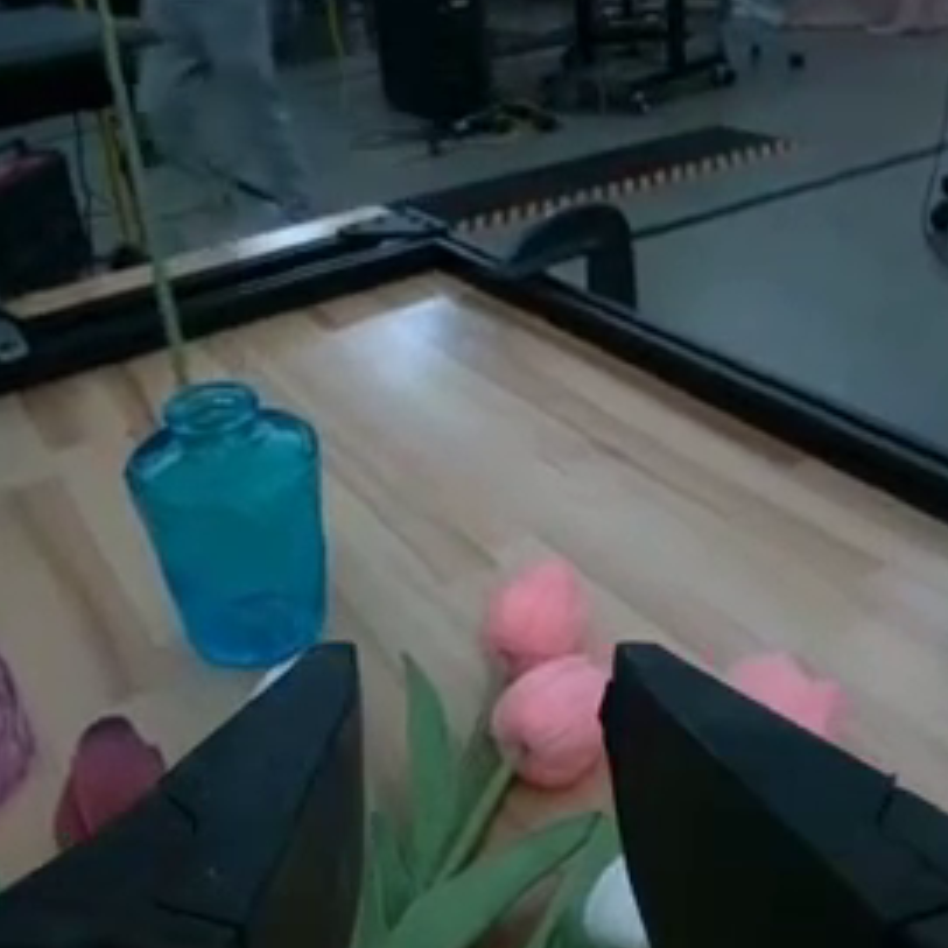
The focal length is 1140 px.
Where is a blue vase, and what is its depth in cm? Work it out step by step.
Location: (225, 474)
Edges: (217, 382), (235, 665)
Apparent span = sqrt((235 - 217)**2 + (665 - 382)**2) = 284 px
True span ~ 10.3 cm
Depth = focal length * true span / apparent span = 1140 * 10.3 / 284 = 41.3 cm
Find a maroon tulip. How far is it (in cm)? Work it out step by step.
Location: (117, 767)
Edges: (52, 825), (141, 736)
Apparent span = sqrt((141 - 52)**2 + (825 - 736)**2) = 126 px
True span ~ 3.6 cm
Depth = focal length * true span / apparent span = 1140 * 3.6 / 126 = 32.6 cm
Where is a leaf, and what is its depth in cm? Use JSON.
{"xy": [453, 914], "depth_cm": 28.8}
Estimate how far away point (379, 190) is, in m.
3.905
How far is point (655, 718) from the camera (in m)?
0.092
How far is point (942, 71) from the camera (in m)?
4.431
